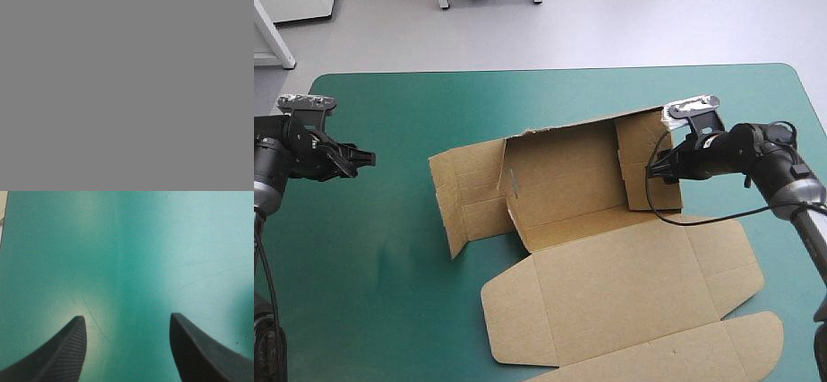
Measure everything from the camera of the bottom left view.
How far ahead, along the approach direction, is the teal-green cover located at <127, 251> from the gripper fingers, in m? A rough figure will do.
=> 0.18 meters
